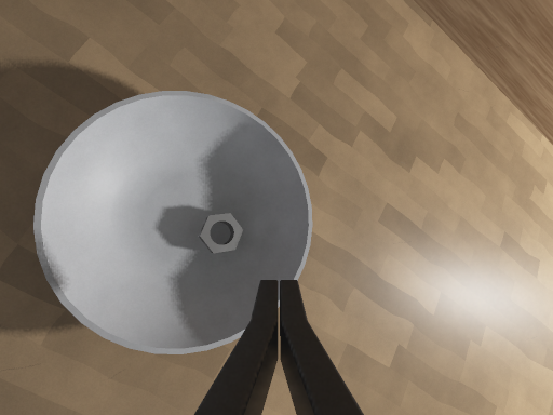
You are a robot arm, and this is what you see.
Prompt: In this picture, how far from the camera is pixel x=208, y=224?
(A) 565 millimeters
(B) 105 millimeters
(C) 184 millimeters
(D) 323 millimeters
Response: C

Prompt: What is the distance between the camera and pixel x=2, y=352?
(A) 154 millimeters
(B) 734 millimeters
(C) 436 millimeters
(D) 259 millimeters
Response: A

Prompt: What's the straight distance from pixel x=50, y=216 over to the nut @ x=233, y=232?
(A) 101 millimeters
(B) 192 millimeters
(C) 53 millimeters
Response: A

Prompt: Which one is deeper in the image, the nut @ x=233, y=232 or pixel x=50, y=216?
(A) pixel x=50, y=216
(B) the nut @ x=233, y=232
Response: B

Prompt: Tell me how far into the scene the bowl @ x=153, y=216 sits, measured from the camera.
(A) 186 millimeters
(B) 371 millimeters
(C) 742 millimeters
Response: A

